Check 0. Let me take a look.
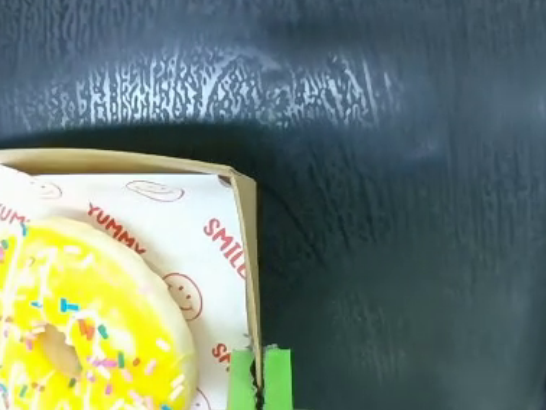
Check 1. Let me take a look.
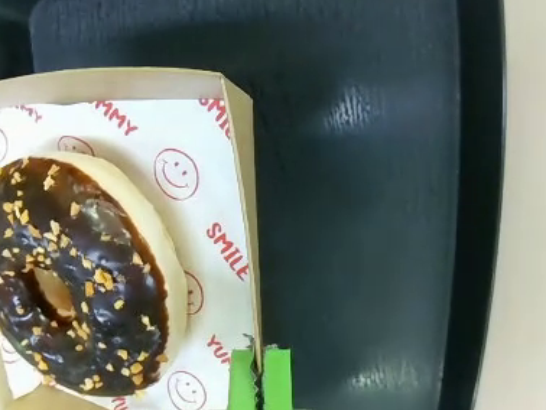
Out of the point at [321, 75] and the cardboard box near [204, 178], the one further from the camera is the point at [321, 75].
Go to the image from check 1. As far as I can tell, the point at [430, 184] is 30.3 centimeters from the camera.
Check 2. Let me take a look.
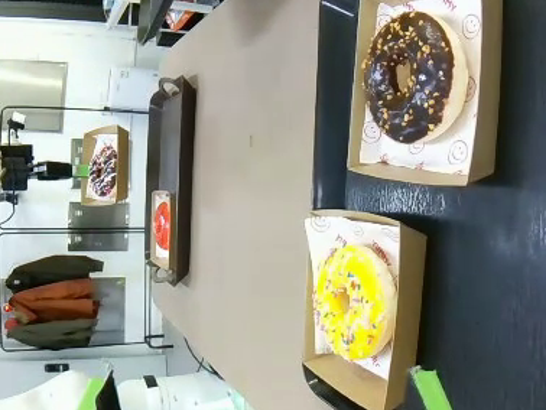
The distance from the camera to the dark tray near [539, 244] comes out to 28.5 centimeters.
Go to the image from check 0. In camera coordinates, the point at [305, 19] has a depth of 17.9 centimeters.
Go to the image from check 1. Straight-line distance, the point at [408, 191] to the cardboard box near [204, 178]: 18.0 centimeters.
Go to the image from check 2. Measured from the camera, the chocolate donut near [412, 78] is 34.3 centimeters away.
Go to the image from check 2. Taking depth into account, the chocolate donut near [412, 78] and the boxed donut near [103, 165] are 69.1 centimeters apart.
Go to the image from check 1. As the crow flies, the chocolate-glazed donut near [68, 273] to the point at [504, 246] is 27.0 centimeters.
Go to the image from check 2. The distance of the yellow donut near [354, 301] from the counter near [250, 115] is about 36.5 centimeters.
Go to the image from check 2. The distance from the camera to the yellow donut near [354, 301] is 40.0 centimeters.
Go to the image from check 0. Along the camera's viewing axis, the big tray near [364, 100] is 18.6 centimeters out.
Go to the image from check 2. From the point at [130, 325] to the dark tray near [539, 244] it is 441.1 centimeters.
